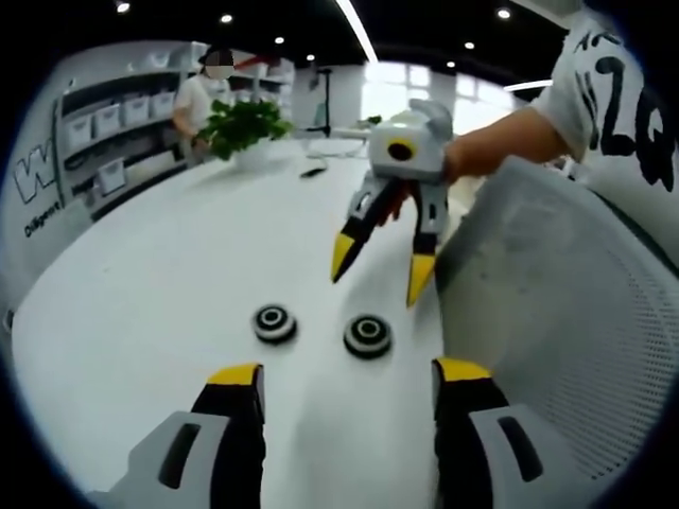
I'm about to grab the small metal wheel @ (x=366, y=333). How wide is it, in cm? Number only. 4.3
